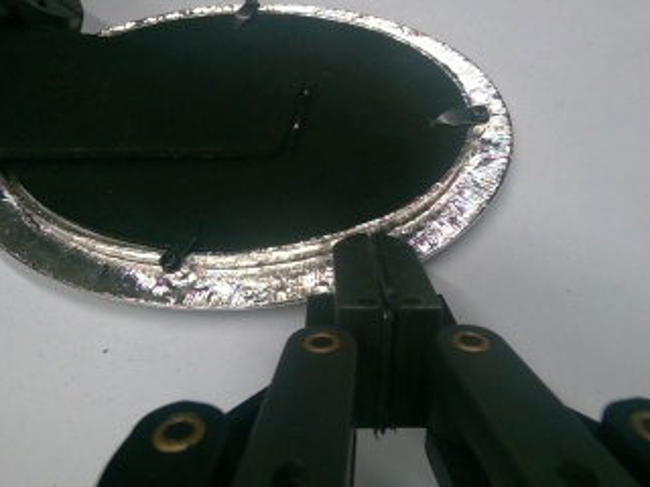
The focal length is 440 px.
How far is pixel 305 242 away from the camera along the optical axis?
9.9 cm

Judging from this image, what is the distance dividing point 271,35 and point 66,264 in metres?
0.110

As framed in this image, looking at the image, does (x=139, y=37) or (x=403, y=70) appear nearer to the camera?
(x=403, y=70)

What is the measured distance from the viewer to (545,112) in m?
0.140

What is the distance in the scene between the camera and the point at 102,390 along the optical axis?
0.109 meters

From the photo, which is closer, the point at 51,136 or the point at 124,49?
the point at 51,136

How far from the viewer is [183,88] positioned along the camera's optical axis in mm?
146

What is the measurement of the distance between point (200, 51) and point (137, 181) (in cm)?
7.0

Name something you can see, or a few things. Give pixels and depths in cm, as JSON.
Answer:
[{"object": "plate", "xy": [236, 285], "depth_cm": 9.5}]

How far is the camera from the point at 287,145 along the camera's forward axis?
0.400ft

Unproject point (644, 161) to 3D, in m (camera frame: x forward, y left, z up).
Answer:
(0.127, -0.094, 0.024)

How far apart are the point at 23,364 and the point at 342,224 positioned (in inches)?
3.58

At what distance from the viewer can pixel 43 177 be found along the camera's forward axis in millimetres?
122

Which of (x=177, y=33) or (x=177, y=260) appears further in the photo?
(x=177, y=33)

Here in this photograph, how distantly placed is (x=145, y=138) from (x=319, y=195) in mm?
57

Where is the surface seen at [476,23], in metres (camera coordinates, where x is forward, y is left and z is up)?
(0.166, -0.057, 0.084)

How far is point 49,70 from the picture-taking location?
0.162 metres

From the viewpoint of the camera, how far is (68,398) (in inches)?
4.30
